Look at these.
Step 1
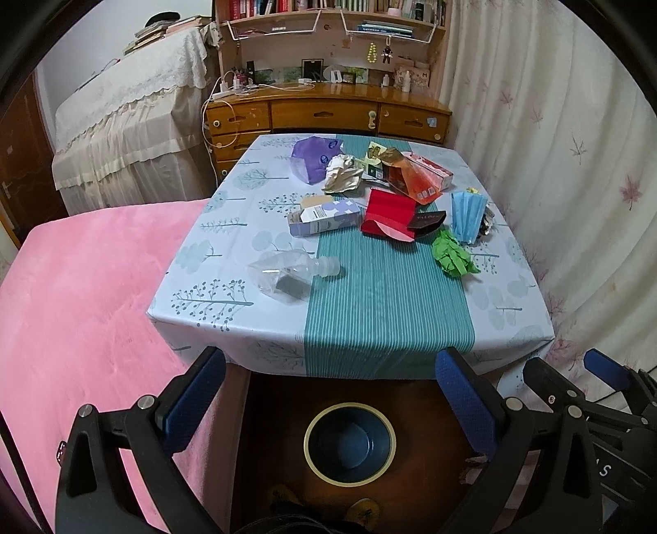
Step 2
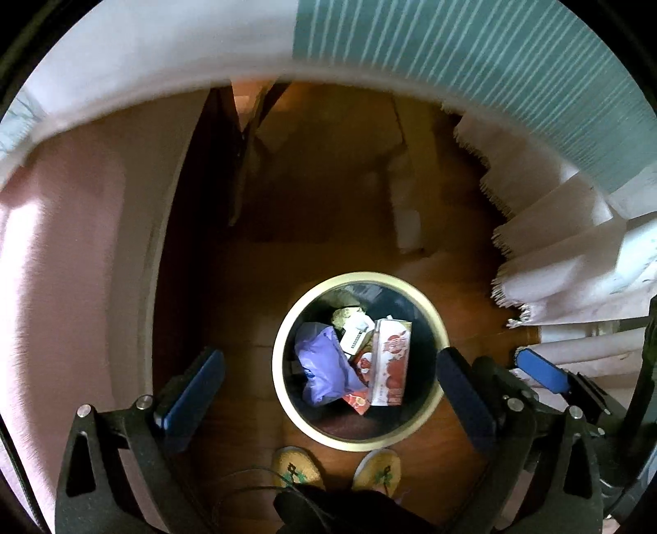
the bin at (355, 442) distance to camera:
11.0 inches
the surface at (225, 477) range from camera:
15.5 inches
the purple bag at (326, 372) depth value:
13.9 inches
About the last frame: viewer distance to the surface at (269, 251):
20.2 inches
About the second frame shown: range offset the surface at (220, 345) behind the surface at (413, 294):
4.8 inches
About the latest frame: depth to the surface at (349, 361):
15.7 inches
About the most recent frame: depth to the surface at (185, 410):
2.7 inches
